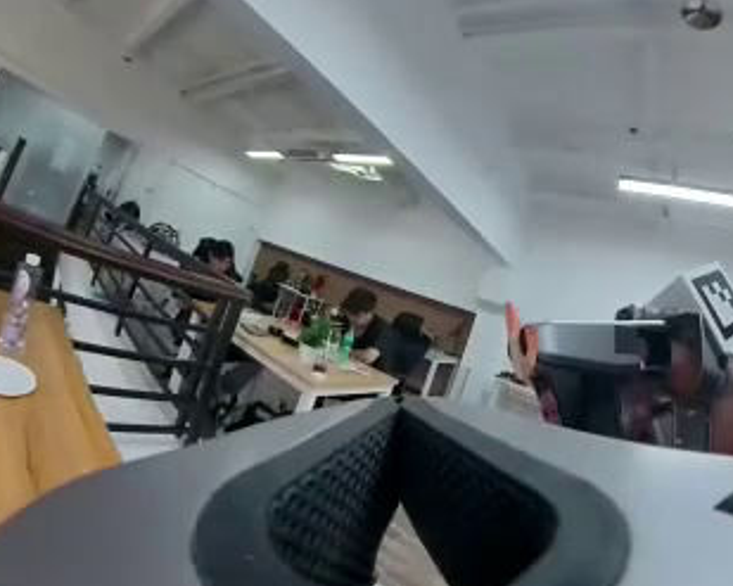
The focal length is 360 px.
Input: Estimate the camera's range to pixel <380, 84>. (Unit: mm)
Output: 1691 mm
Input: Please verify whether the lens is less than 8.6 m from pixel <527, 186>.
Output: yes
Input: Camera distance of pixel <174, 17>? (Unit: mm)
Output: 3282 mm
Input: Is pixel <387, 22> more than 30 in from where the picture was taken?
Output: yes
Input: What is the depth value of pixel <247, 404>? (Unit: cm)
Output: 227.6 cm
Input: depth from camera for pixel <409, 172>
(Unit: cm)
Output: 220.2 cm
